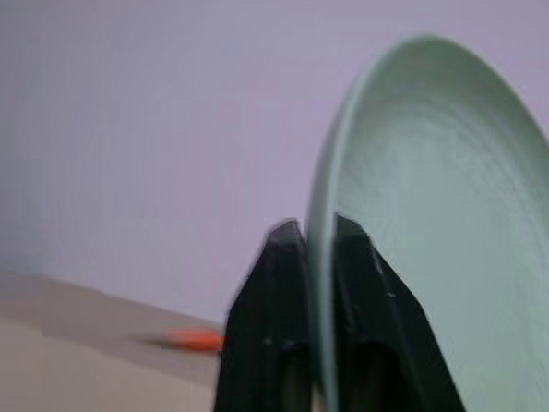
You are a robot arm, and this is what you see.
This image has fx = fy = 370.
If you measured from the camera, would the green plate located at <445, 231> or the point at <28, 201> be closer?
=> the green plate located at <445, 231>
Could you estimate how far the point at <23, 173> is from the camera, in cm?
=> 85.8 centimeters
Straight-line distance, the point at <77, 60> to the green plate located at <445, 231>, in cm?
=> 89.8 centimeters
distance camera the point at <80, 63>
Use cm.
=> 80.2 centimeters
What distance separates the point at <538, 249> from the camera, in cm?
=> 18.2 centimeters
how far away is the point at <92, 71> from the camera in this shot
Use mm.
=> 797 millimeters
